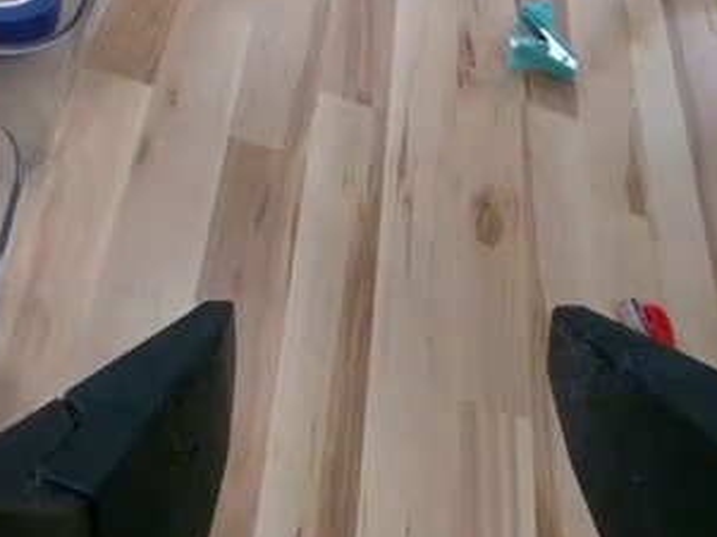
**Depth order question: does point [223, 247] come after point [144, 356] going away from the camera?**
Yes.

**Estimate how far from the lens point [194, 445] is. (in inches) Round it.**
Roughly 3 in.

**Estimate the distance from the camera to point [455, 330]. (in inches) Round it.**
Roughly 16 in.

**I need to know which of point [409, 500] and point [378, 199] is farther from the camera.**
Point [378, 199].

**Tell me if point [259, 270] is beyond 27 in from the camera.**
No.

**Can you measure point [455, 330] to point [194, 445] in inches? Round it.**
Roughly 13 in.

